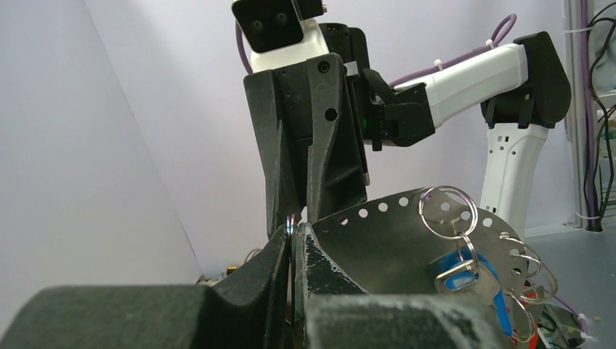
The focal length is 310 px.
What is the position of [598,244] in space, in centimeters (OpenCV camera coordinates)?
(57.7, 13.6, 62.4)

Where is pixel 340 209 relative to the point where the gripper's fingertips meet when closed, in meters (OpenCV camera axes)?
(0.025, -0.004, 0.051)

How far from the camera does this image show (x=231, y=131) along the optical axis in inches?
32.27

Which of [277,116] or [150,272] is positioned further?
[150,272]

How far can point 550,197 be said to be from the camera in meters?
0.705

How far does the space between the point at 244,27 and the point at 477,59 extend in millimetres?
292

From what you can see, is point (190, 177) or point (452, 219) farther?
point (190, 177)

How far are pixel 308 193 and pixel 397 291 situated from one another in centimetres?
6.6

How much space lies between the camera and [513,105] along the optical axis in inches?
16.51

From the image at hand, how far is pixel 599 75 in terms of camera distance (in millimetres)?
598

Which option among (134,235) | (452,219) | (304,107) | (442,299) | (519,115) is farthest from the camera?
(134,235)

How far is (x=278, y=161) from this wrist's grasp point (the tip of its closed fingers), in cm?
4.9

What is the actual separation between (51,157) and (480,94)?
786 millimetres

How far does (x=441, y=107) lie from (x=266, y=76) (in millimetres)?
226

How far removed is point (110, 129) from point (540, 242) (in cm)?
104.9

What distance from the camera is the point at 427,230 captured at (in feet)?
0.487

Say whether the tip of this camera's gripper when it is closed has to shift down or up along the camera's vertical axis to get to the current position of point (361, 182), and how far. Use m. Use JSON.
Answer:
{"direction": "up", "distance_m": 0.021}

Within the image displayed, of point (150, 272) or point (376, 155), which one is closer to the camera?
point (376, 155)

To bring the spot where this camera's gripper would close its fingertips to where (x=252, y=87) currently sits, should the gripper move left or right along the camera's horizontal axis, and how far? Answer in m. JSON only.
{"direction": "left", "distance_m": 0.032}

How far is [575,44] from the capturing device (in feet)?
1.944

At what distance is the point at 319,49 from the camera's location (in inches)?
8.68

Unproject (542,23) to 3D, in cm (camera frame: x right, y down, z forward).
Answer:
(46.0, -30.8, 61.9)

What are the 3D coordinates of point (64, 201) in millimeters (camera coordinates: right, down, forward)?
(-518, 50, 643)

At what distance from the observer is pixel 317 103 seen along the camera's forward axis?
194 mm

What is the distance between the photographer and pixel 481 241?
6.08 inches

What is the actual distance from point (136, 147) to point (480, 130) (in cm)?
87.0

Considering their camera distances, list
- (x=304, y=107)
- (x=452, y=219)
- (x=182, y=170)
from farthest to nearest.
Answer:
(x=182, y=170) → (x=304, y=107) → (x=452, y=219)
